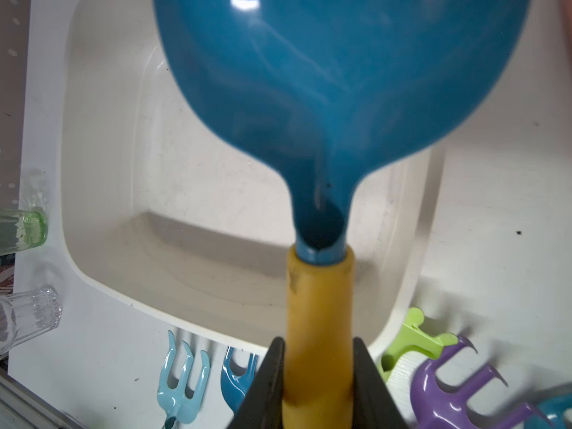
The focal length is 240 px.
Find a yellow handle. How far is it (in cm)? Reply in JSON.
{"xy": [317, 365], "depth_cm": 6.5}
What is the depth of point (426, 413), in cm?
21.8
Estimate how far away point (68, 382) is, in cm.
38.6
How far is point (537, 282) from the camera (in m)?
0.19
